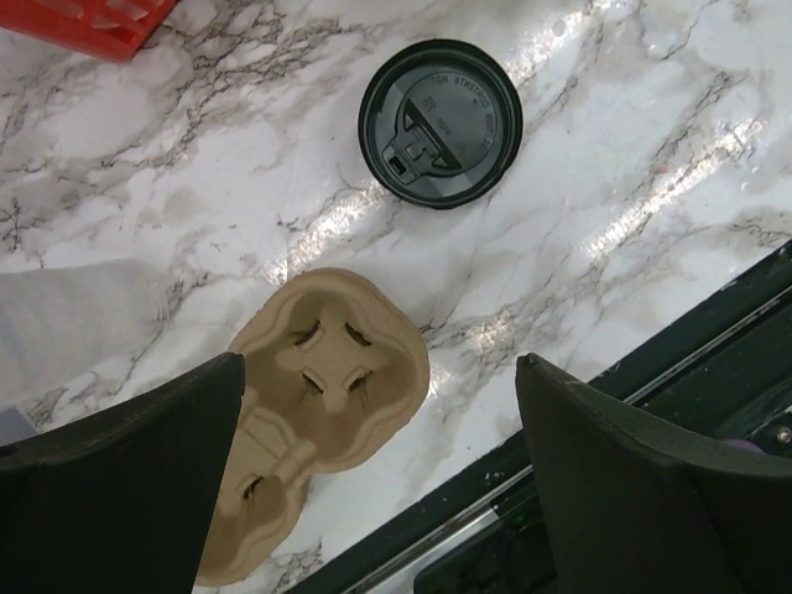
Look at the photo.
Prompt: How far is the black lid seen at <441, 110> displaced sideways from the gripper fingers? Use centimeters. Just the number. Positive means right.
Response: +3.1

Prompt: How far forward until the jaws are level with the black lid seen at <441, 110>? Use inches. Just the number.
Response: 7.3

